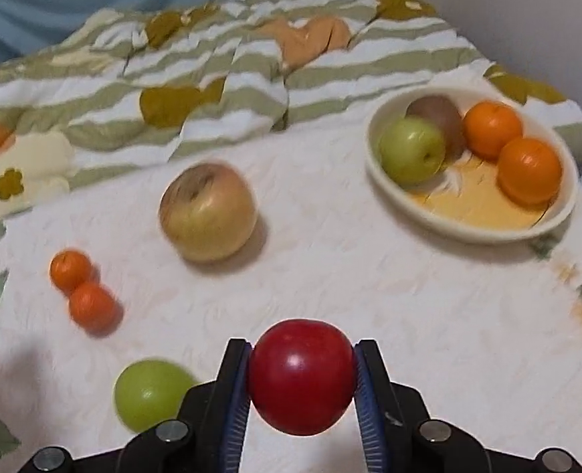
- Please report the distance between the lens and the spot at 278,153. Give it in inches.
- I'd estimate 15.1 inches.
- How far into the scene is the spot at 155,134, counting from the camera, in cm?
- Looks like 72.2 centimetres.
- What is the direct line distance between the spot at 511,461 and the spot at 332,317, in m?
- ~0.212 metres
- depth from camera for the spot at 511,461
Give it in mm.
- Looks like 65 millimetres.
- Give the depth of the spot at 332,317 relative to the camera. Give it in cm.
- Roughly 27.6 centimetres.
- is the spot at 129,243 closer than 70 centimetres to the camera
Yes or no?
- Yes
